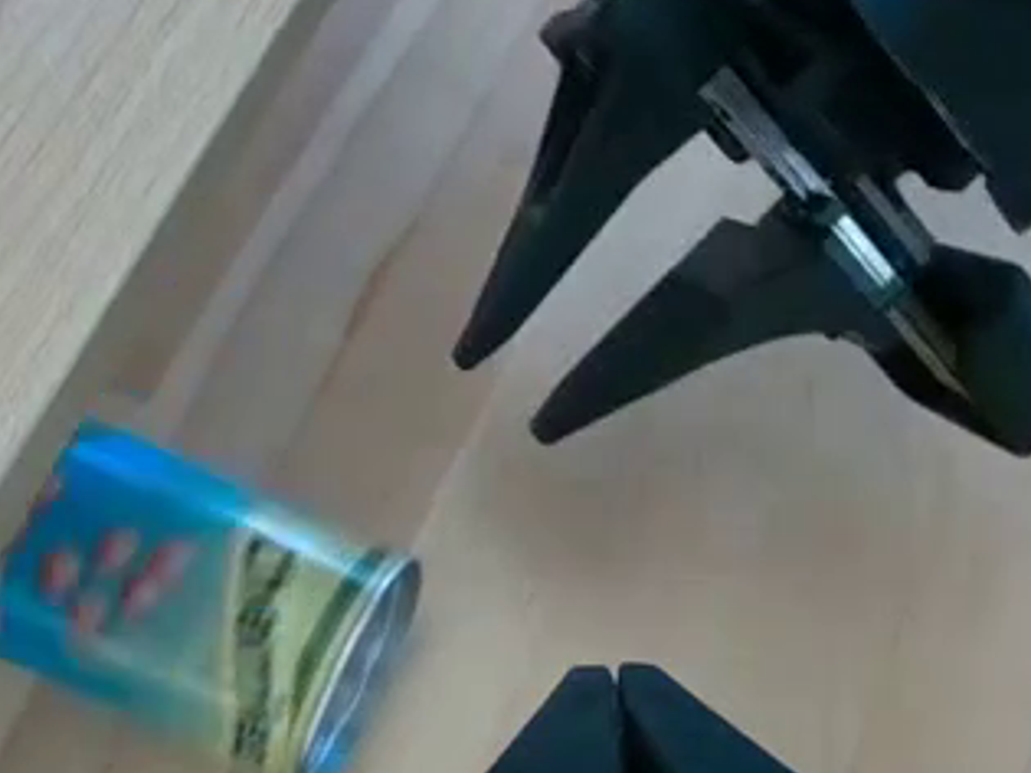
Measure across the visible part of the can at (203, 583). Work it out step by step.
Physical span: about 6.2 cm
Endpoints: (140, 721), (247, 489)
Span in the image = sqrt((247 - 140)^2 + (721 - 489)^2) = 255 px
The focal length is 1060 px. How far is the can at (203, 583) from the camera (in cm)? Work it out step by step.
Distance = focal length * physical span / span in the image = 1060 * 6.2 / 255 = 25.8 cm
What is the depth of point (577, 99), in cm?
23.2
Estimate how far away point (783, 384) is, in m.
0.333
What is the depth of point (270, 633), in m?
0.246
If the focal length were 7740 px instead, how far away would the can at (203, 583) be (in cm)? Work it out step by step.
Distance = focal length * physical span / span in the image = 7740 * 6.2 / 255 = 188.2 cm
